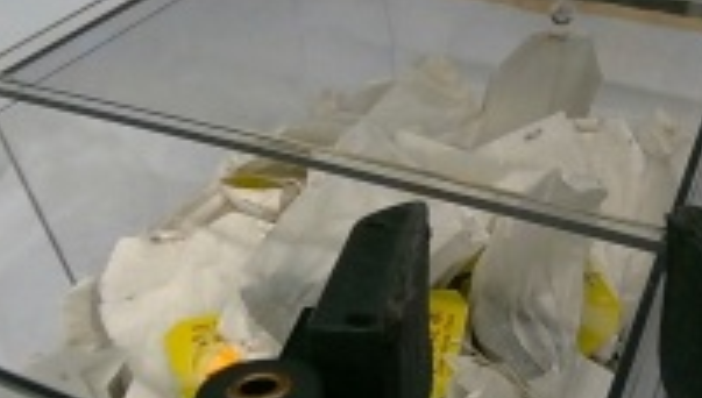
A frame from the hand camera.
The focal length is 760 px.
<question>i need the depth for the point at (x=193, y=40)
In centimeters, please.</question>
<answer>Approx. 22.5 centimeters.</answer>
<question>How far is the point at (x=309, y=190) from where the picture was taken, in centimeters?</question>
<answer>Approx. 18.7 centimeters.</answer>
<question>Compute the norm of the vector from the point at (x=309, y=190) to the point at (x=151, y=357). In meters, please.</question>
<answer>Approx. 0.052 meters.</answer>
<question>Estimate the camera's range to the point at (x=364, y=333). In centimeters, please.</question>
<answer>Approx. 7.4 centimeters.</answer>
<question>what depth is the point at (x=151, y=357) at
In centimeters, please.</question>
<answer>Approx. 17.9 centimeters.</answer>
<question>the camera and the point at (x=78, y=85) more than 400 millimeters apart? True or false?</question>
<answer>False.</answer>
